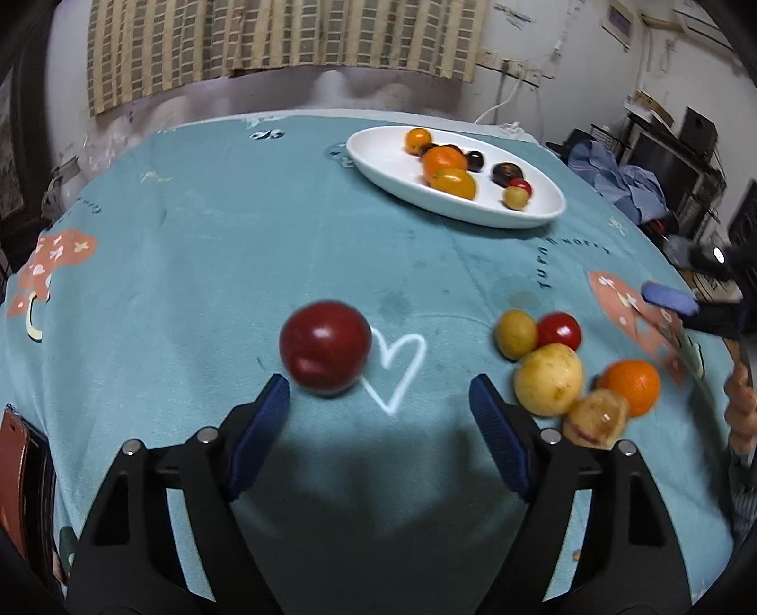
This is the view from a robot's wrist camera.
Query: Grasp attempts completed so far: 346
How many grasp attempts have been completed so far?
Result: 346 grasp attempts
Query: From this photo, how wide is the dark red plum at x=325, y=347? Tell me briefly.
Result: The dark red plum at x=325, y=347 measures 1.5in across.
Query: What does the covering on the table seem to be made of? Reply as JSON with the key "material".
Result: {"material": "fabric"}
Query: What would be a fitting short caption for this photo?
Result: Gripper approaching fruit on a blue tablecloth
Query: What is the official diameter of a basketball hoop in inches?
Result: 18 inches
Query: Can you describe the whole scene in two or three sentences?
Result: A dark gripper reaches over a table covered with a blue-green cloth, with a dark red round fruit ahead of it and a cluster of mixed fruit to the right. A white oval dish holding more fruit sits farther back. Behind the table are a patterned curtain and a pale wall, with another gripper and part of a hand visible at the right edge.
